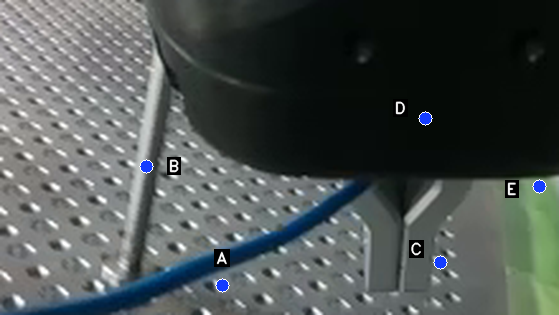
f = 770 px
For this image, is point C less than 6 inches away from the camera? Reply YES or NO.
NO

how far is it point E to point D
17 inches

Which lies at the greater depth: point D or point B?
point B

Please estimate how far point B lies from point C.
6 inches

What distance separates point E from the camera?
19 inches

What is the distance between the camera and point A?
12 inches

